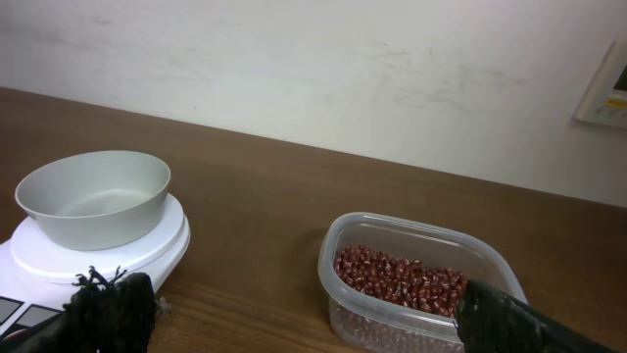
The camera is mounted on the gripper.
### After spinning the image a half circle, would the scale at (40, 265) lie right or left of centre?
right

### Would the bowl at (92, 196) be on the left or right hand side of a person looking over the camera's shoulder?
left

